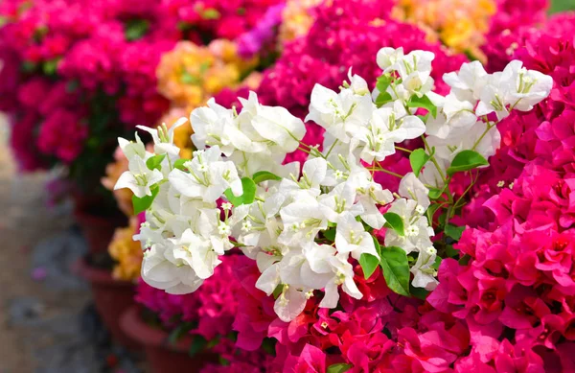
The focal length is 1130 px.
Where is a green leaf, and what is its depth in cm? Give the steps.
Pixel: (396, 269)
Opposite edges: (390, 247), (402, 294)
Span in pixels = sqrt((402 - 390)^2 + (294 - 247)^2) = 49 px
True span ≈ 4.1 cm
Depth = focal length * true span / span in pixels = 1130 * 4.1 / 49 = 94.6 cm
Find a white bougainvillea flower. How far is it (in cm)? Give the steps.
Pixel: (206, 176)
Opposite edges: (169, 178), (238, 175)
Span in pixels = sqrt((238 - 169)^2 + (178 - 175)^2) = 69 px
True span ≈ 5.7 cm
Depth = focal length * true span / span in pixels = 1130 * 5.7 / 69 = 93.3 cm
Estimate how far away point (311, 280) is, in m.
0.94
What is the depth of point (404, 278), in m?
0.96
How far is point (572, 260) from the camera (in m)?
0.90
